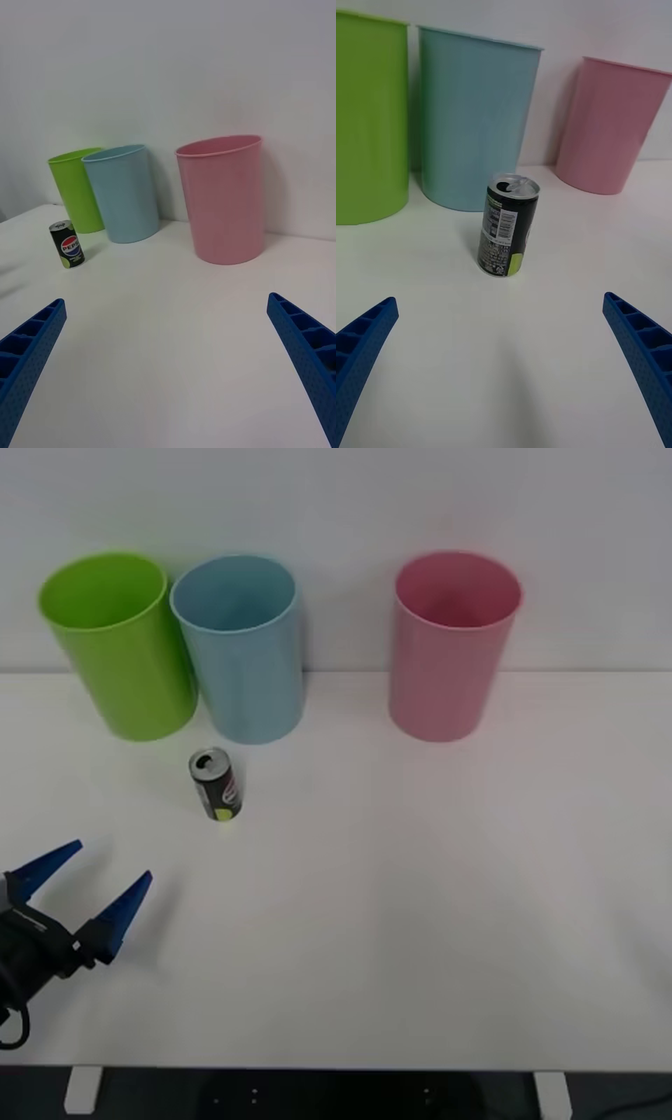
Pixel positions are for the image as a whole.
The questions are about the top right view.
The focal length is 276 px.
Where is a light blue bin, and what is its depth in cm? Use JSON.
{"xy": [478, 115], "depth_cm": 33.6}
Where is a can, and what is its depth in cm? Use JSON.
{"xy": [508, 225], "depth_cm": 27.1}
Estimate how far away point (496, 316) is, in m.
0.260
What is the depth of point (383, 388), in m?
0.192
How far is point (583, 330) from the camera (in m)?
0.261
